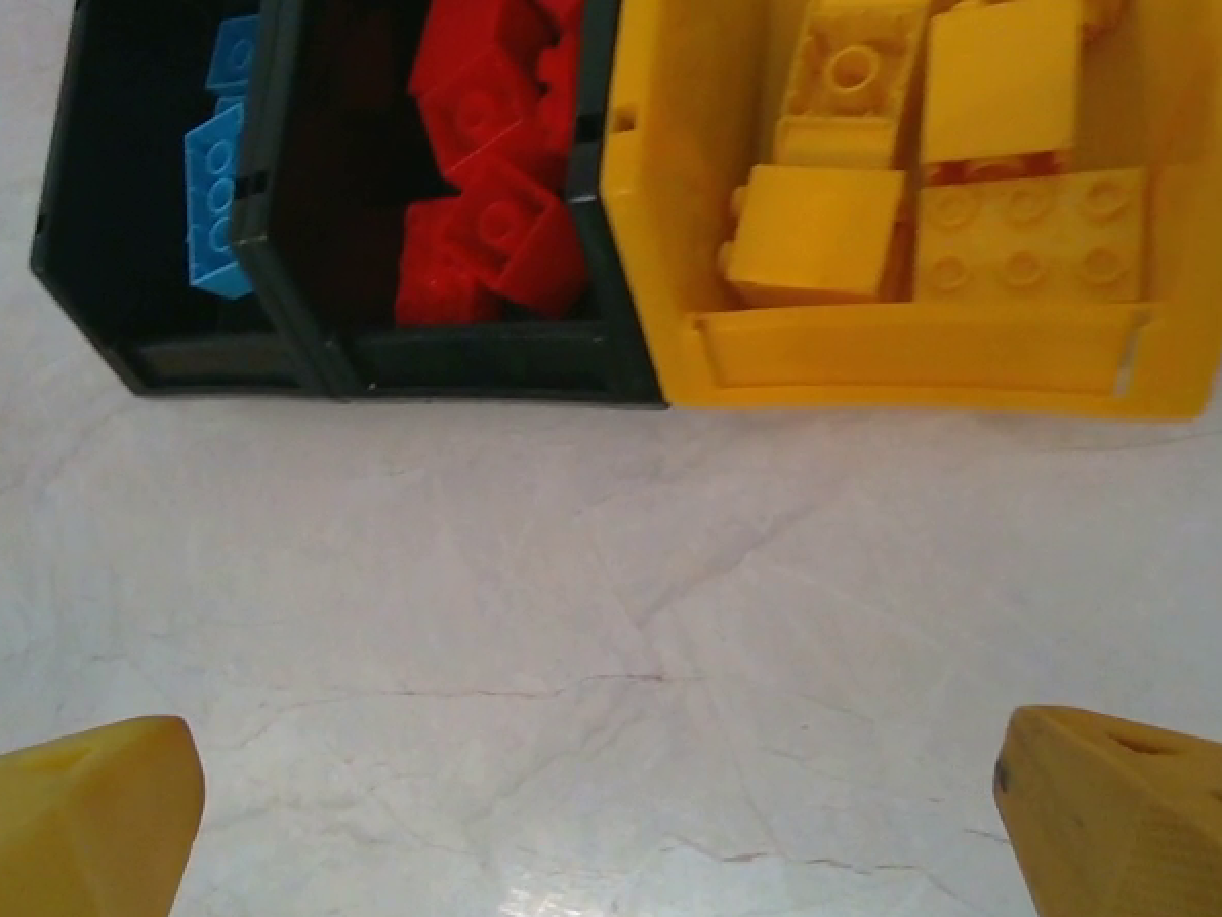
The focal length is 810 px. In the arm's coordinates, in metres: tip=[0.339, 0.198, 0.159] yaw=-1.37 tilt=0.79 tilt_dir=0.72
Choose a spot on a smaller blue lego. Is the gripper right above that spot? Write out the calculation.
Smaller blue lego: at (212, 144)
Going straight down, the gripper lands at: (834, 676)
Error right in the picture ≈ -0.219 m
Error up in the picture ≈ 0.203 m
Picture right, in the arm's axes = (cos(yaw), sin(yaw)) = (cos(-1.37), sin(-1.37)) = (0.199, -0.980)
Picture up, in the arm's axes = (-sin(yaw), cos(yaw)) = (0.980, 0.199)
Move = error right · picture right + error up · picture up = -0.219 · (0.199, -0.980) + 0.203 · (0.980, 0.199) = (0.155, 0.255) m
Target = tip + move = (0.339, 0.198) + (0.155, 0.255) = (0.494, 0.453) m
Distance to move = √(0.155² + 0.255²) = 0.298 m
Lined up (within 0.02 m)? 0.298 ≥ 0.02, so no
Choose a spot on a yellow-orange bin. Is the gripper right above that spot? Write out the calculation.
Yellow-orange bin: at (708, 25)
Going straight down, the gripper lands at: (834, 676)
Error right in the picture ≈ -0.009 m
Error up in the picture ≈ 0.166 m
Picture right, in the arm's axes = (cos(yaw), sin(yaw)) = (cos(-1.37), sin(-1.37)) = (0.199, -0.980)
Picture up, in the arm's axes = (-sin(yaw), cos(yaw)) = (0.980, 0.199)
Move = error right · picture right + error up · picture up = -0.009 · (0.199, -0.980) + 0.166 · (0.980, 0.199) = (0.161, 0.042) m
Target = tip + move = (0.339, 0.198) + (0.161, 0.042) = (0.500, 0.240) m
Distance to move = √(0.161² + 0.042²) = 0.166 m
Lined up (within 0.02 m)? 0.166 ≥ 0.02, so no
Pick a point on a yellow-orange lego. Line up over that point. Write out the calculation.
Yellow-orange lego: at (812, 241)
Going straight down, the gripper lands at: (834, 676)
Error right in the picture ≈ 0.010 m, after correcting for the viewing angle (in raw pixels, the point is left of the landing spot)
Error up in the picture ≈ 0.109 m
Picture right, in the arm's axes = (cos(yaw), sin(yaw)) = (cos(-1.37), sin(-1.37)) = (0.199, -0.980)
Picture up, in the arm's axes = (-sin(yaw), cos(yaw)) = (0.980, 0.199)
Move = error right · picture right + error up · picture up = 0.010 · (0.199, -0.980) + 0.109 · (0.980, 0.199) = (0.109, 0.012) m
Target = tip + move = (0.339, 0.198) + (0.109, 0.012) = (0.448, 0.210) m
Distance to move = √(0.109² + 0.012²) = 0.110 m
Lined up already (within 0.02 m)? 0.110 ≥ 0.02, so no
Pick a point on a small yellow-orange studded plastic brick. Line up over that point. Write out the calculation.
Small yellow-orange studded plastic brick: at (1005, 60)
Going straight down, the gripper lands at: (834, 676)
Error right in the picture ≈ 0.058 m
Error up in the picture ≈ 0.143 m
Picture right, in the arm's axes = (cos(yaw), sin(yaw)) = (cos(-1.37), sin(-1.37)) = (0.199, -0.980)
Picture up, in the arm's axes = (-sin(yaw), cos(yaw)) = (0.980, 0.199)
Move = error right · picture right + error up · picture up = 0.058 · (0.199, -0.980) + 0.143 · (0.980, 0.199) = (0.152, -0.028) m
Target = tip + move = (0.339, 0.198) + (0.152, -0.028) = (0.491, 0.170) m
Distance to move = √(0.152² + (-0.028)²) = 0.155 m
Lined up already (within 0.02 m)? 0.155 ≥ 0.02, so no
